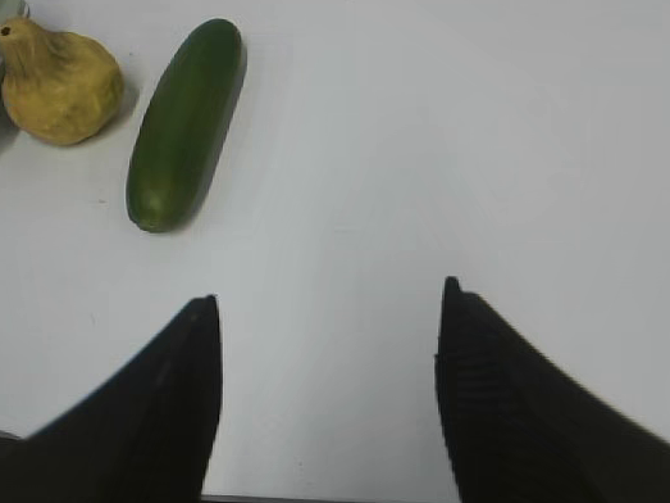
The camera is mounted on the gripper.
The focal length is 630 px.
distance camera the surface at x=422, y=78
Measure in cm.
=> 47.4 cm
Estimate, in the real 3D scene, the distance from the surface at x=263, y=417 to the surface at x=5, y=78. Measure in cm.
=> 26.1 cm
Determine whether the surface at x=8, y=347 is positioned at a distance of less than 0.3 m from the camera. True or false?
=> false
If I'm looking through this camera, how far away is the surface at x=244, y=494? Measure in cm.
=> 32.6 cm
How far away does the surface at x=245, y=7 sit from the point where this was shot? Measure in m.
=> 0.510 m
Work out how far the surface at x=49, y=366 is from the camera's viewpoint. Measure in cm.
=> 35.5 cm
